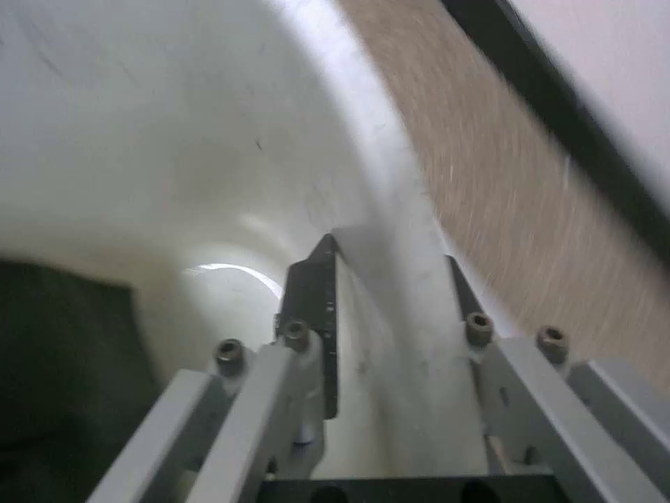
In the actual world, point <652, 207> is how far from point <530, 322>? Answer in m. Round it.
Around 0.17 m
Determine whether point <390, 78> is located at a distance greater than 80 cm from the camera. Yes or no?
No
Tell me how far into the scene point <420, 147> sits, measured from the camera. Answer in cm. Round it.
Around 39 cm
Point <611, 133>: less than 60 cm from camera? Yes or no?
Yes
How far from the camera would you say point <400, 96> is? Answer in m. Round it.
Around 0.40 m
